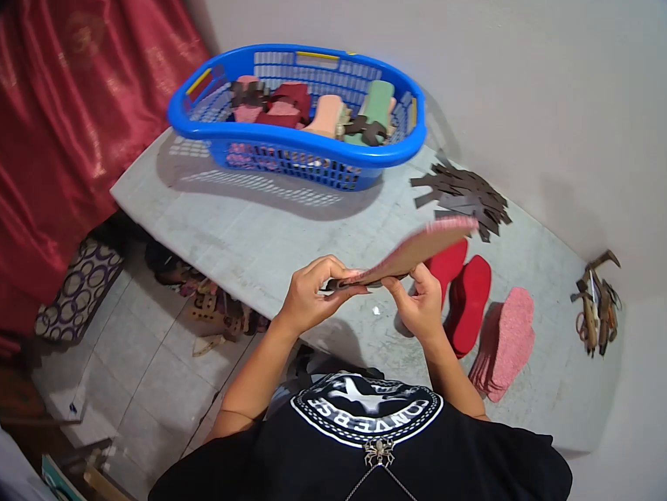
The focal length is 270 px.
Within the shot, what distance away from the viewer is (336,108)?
2.076ft

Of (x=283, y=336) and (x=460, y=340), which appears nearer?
(x=283, y=336)

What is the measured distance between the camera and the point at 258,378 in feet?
1.059

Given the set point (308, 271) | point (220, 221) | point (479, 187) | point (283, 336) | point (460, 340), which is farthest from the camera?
point (479, 187)

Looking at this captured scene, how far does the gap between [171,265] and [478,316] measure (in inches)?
46.82

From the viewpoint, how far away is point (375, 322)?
0.561m

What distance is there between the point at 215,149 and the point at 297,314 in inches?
23.59

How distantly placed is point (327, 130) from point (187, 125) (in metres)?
0.326

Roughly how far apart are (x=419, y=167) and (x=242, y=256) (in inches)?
21.67

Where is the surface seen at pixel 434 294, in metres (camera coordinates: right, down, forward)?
(0.118, 0.052, 0.299)

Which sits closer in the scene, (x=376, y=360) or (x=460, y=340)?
(x=460, y=340)

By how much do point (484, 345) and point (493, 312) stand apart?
91 mm

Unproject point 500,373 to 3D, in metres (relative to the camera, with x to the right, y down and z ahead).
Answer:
(0.359, 0.267, 0.454)

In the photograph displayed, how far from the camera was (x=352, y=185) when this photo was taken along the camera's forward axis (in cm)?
62.8

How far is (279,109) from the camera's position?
622 millimetres

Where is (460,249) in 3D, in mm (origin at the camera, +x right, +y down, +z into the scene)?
(299, -2, 585)

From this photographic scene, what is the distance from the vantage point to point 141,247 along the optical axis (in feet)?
3.833

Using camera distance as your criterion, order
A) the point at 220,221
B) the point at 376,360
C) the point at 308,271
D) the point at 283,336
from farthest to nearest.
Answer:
the point at 220,221, the point at 376,360, the point at 283,336, the point at 308,271

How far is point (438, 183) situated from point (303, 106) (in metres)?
0.431

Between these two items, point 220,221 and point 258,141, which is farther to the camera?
point 220,221

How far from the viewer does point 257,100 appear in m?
0.594

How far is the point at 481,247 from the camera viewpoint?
66.7cm

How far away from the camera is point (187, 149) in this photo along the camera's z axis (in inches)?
27.04
